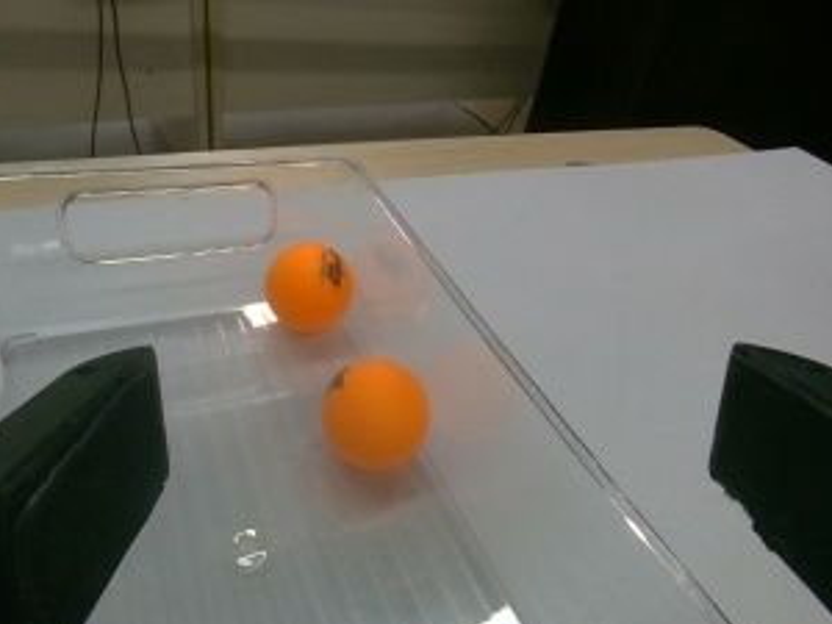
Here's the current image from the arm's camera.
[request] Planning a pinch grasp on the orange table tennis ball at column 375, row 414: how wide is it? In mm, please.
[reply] 38
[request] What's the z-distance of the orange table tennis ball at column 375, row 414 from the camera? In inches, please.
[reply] 8.2
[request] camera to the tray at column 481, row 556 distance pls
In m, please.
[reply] 0.216
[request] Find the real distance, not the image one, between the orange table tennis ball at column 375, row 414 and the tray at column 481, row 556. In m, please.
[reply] 0.065
